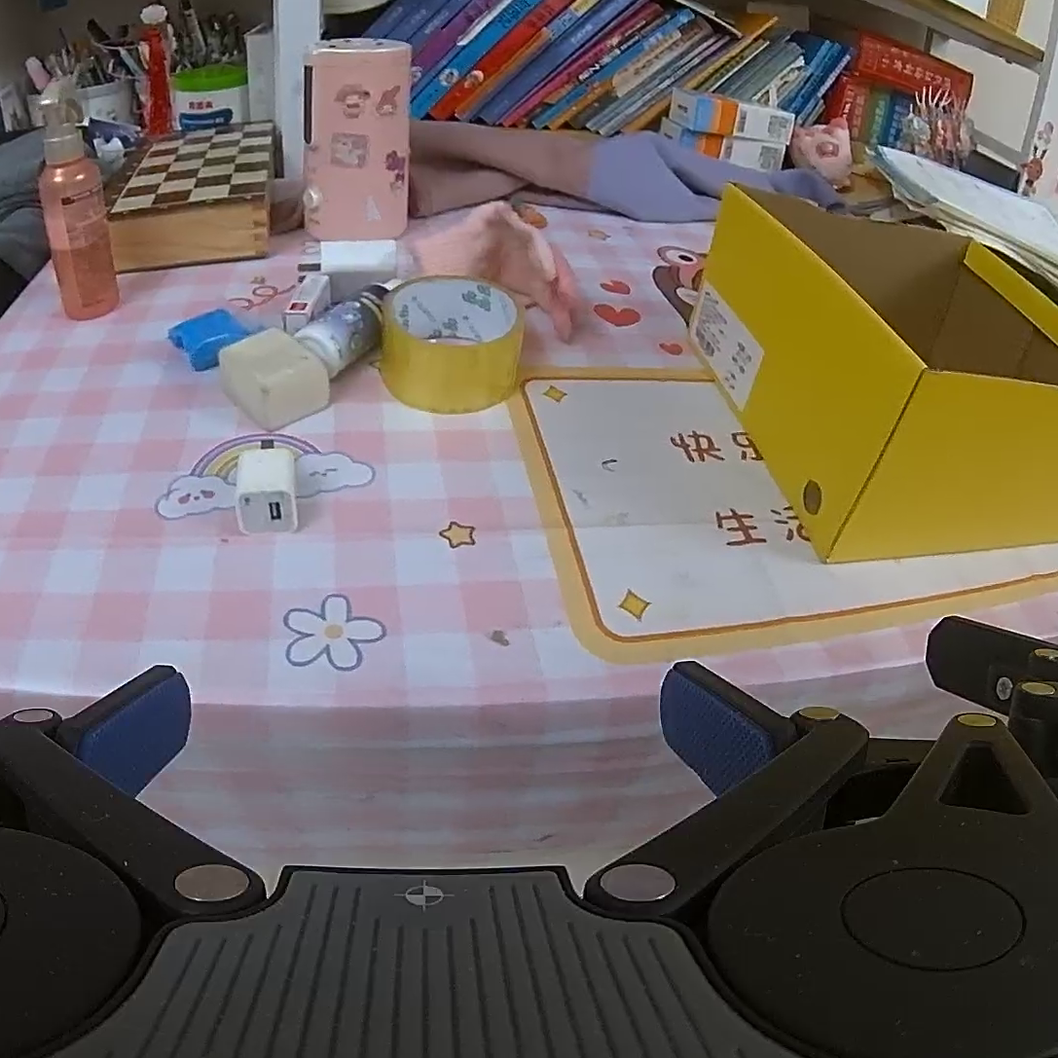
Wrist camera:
The white cube charger seen at (268,497) is bigger than the yellow tape roll seen at (451,342) in real life: true or false?
False

If the photo is flipped horizontally, on which side of the white cube charger seen at (268,497) would the yellow tape roll seen at (451,342) appear: left or right?
Left

If a gripper can open just wide enough to grasp the yellow tape roll seen at (451,342), can it open wide enough to grasp the white cube charger seen at (268,497)?
Yes

In a frame centered on the yellow tape roll seen at (451,342) with image x pointing right, is the x coordinate of the cream block seen at (273,381) negative or positive?
Negative

Which side of the frame, left or right, holds the white cube charger seen at (268,497)?
Left

If the camera turned toward the cream block seen at (273,381) and badly overshot, from which edge of the view would the cream block seen at (273,381) leave, left or right?
Right

